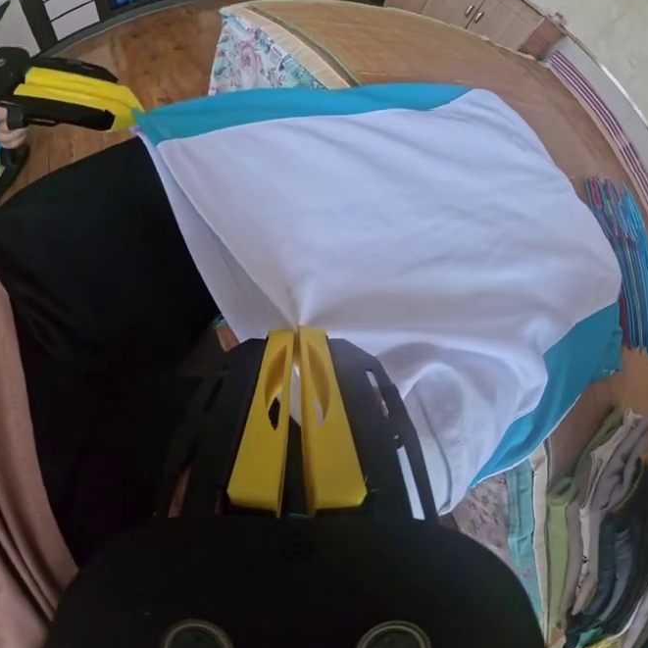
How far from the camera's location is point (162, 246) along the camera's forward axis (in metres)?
0.182

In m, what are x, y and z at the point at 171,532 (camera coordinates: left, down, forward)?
(0.030, 0.043, 0.040)

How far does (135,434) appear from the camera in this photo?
0.480ft

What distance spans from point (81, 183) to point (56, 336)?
125 millimetres

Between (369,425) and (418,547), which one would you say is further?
(369,425)

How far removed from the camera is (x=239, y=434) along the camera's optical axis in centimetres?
7.0

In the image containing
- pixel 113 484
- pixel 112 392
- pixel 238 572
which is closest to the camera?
pixel 238 572

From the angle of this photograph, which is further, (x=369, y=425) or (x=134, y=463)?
(x=134, y=463)

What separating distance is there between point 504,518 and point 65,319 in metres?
0.703

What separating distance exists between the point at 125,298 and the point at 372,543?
202 mm

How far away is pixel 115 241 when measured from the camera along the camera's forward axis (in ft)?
0.522

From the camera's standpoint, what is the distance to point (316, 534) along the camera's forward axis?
4.5 centimetres

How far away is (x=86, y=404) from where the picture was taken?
0.430 ft

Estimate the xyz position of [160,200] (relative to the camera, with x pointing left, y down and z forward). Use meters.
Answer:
(0.127, -0.100, 0.180)

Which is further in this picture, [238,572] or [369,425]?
[369,425]

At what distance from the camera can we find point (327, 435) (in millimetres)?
72

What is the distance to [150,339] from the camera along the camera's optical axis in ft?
0.579

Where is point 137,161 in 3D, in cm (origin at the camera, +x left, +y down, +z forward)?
(15.1, -13.8, 17.1)

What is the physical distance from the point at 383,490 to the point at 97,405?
181mm

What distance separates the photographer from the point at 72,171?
0.145 meters

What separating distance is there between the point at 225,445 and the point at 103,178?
230mm

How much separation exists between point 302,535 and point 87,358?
18.4cm

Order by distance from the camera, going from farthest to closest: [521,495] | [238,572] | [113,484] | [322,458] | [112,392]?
[521,495]
[112,392]
[113,484]
[322,458]
[238,572]
